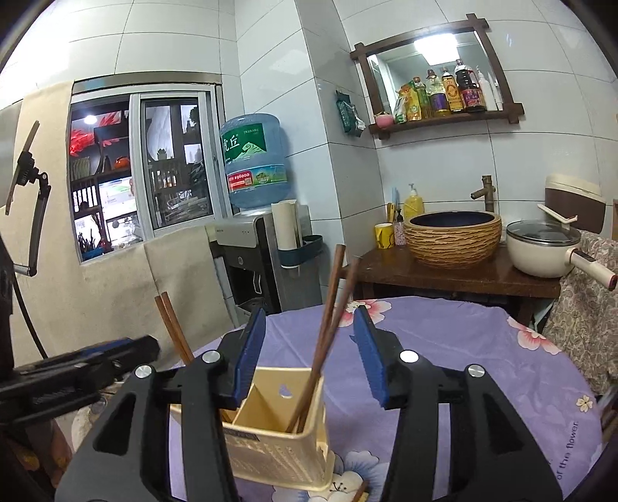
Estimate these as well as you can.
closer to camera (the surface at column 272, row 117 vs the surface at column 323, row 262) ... the surface at column 272, row 117
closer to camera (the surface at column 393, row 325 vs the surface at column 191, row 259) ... the surface at column 393, row 325
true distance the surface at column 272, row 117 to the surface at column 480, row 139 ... 91 centimeters
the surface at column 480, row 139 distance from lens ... 76 centimeters
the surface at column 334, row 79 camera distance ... 87 centimeters
